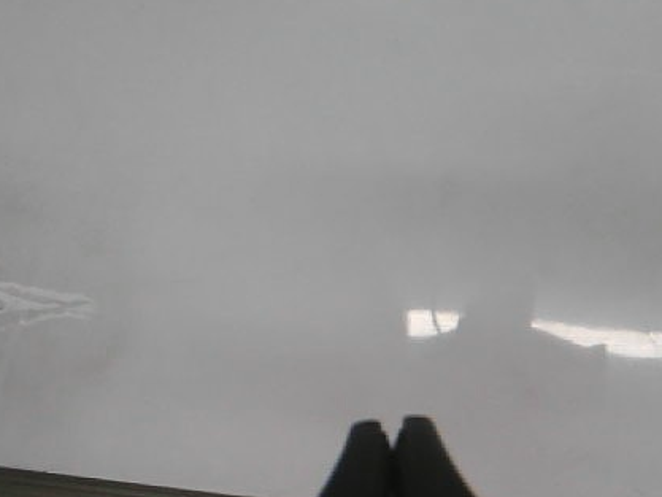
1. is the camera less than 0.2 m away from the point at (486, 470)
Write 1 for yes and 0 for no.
0
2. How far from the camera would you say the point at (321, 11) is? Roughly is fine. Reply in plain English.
It's about 0.32 m away.
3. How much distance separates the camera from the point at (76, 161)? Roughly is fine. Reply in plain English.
Roughly 0.34 m.
